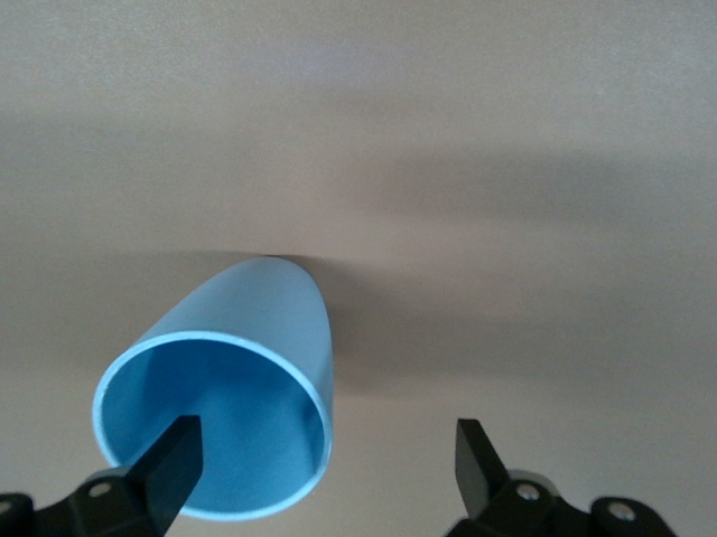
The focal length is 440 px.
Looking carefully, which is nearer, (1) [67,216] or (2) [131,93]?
(2) [131,93]

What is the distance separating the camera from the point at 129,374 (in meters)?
0.150

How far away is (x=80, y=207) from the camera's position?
22.0 cm

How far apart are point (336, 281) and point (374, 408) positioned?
0.087 meters

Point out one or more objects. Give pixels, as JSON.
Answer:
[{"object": "cup", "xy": [241, 369]}]

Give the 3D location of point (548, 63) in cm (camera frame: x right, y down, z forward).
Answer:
(8.4, -9.3, 19.2)

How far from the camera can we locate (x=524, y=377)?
253 millimetres

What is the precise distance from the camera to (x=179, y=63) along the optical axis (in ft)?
0.637

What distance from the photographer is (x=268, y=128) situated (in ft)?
0.670

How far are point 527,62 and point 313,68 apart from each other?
9.6 cm

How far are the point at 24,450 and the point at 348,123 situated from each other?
0.293m

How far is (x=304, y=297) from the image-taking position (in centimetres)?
19.4

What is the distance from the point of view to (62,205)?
0.219 meters

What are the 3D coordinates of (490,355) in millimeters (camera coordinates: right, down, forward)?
(74, 49, 248)

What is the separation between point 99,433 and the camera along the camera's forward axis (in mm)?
139

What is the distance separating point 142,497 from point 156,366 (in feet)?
0.230

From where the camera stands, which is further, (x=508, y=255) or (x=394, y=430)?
(x=394, y=430)

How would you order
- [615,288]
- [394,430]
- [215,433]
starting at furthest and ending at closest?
[394,430] → [615,288] → [215,433]
